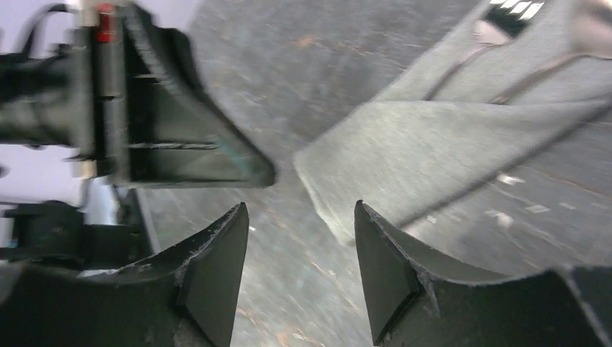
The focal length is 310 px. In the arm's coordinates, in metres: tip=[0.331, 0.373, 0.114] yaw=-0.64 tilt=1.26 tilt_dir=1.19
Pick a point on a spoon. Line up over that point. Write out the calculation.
Spoon: at (592, 21)
Spot straight below the gripper: (390, 229)
Gap right in the picture ≈ 0.128 m
Gap up in the picture ≈ 0.096 m
Picture right, in the arm's axes = (cos(yaw), sin(yaw)) = (cos(-0.64), sin(-0.64)) = (0.802, -0.597)
Picture up, in the arm's axes = (-sin(yaw), cos(yaw)) = (0.597, 0.802)
Move = gap right × picture right + gap up × picture up = 0.128 × (0.802, -0.597) + 0.096 × (0.597, 0.802) = (0.160, 0.001) m
Goal = tip + move = (0.331, 0.373) + (0.160, 0.001) = (0.491, 0.374) m
Length of the move = √(0.160² + 0.001²) = 0.160 m
Lined up already (within 0.02 m)? 0.160 ≥ 0.02, so no
